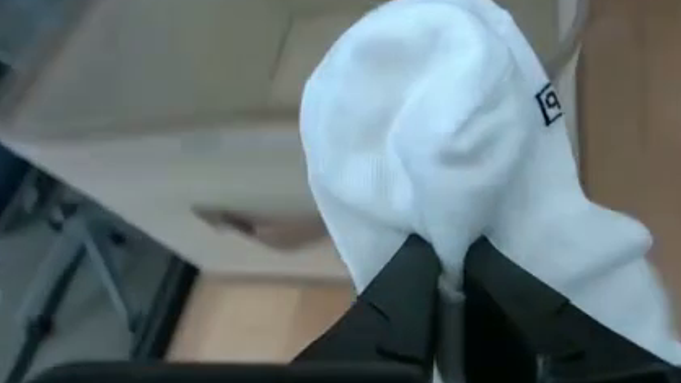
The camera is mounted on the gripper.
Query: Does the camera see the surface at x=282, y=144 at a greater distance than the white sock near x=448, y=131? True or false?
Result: true
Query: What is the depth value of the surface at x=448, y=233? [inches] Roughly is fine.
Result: about 4 in
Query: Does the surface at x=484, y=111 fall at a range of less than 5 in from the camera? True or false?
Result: true
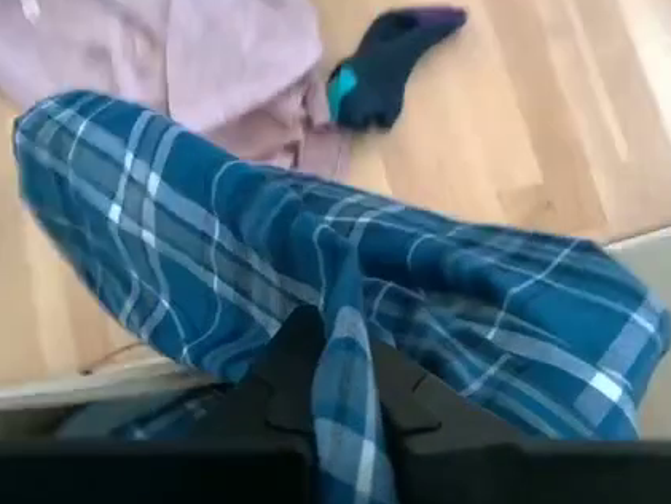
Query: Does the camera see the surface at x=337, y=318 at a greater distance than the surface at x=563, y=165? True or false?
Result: false
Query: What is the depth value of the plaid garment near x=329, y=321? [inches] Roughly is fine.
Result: about 4 in
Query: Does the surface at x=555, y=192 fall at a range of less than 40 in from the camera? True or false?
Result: true
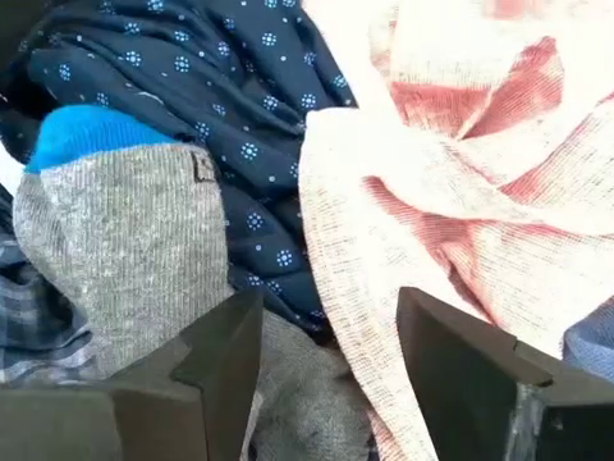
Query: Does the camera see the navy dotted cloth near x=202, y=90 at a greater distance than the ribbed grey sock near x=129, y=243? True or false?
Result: true
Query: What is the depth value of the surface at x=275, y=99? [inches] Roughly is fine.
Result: about 5 in
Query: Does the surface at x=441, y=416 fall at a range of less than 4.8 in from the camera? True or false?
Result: true
